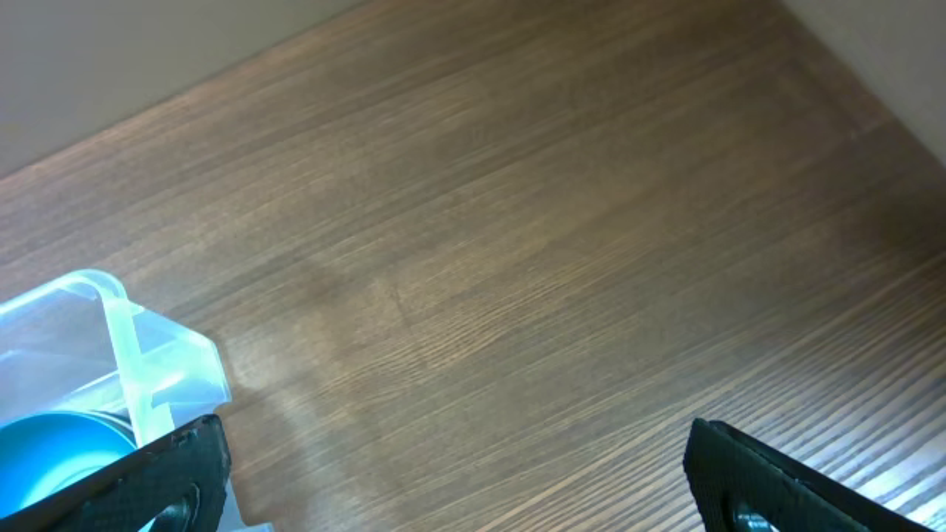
What is the depth value of the blue bowl at (61, 445)?
[A] 8.5 inches
[B] 5.3 inches
[C] 13.8 inches
[D] 3.3 inches
Answer:
C
How much left-right adjustment before the fingers are lined up with the blue bowl at (61, 445)?
[A] 11.9 inches left
[B] 11.9 inches right
Answer:
A
To line the tool tip up with the blue bowl at (61, 445), do you move up or down in the image?
[A] up
[B] down
Answer:
B
